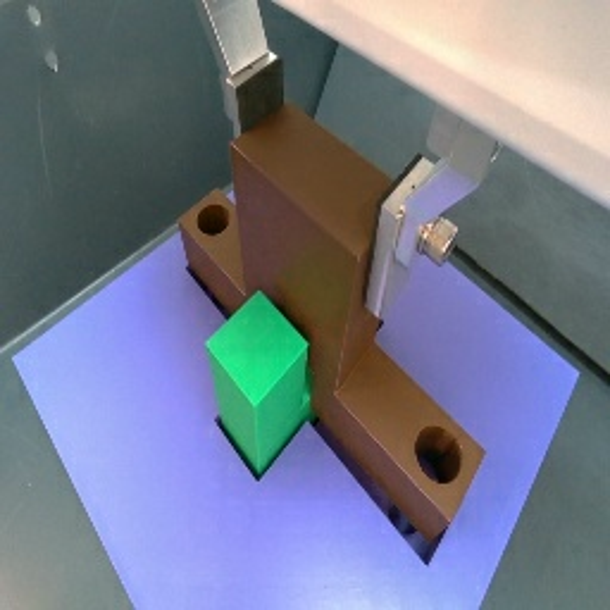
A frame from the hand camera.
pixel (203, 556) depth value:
16 cm
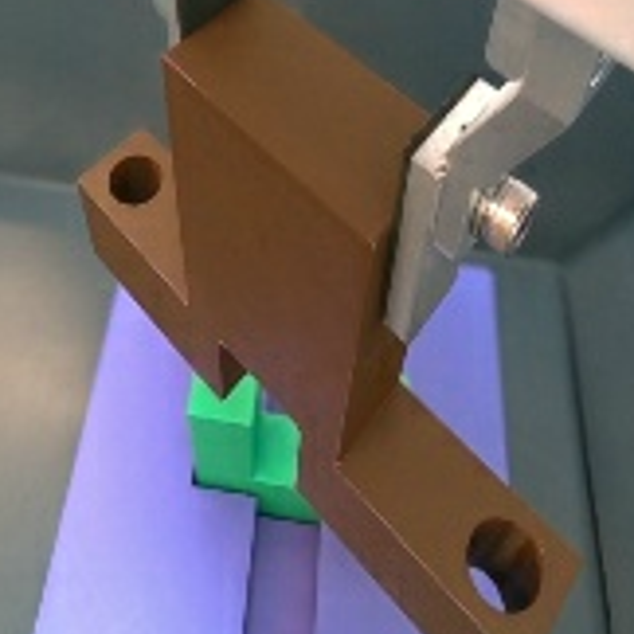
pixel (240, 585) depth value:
29 cm
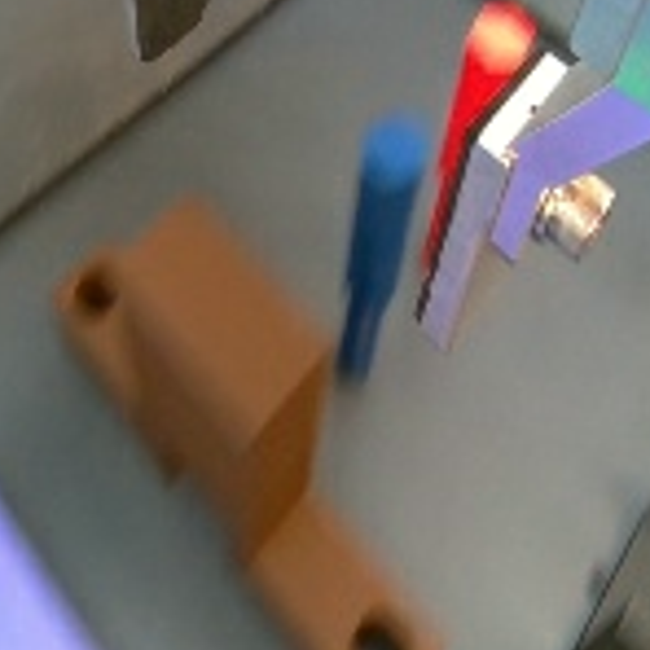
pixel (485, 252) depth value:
13 cm
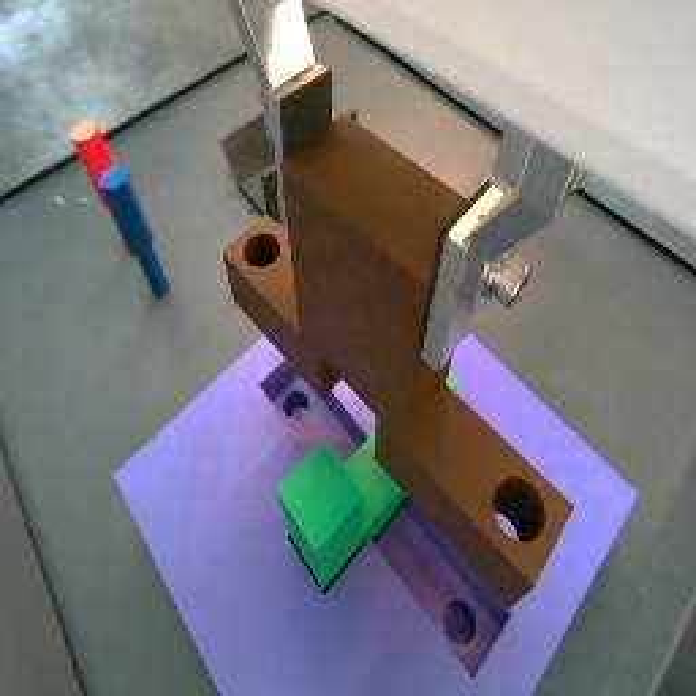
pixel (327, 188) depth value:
14 cm
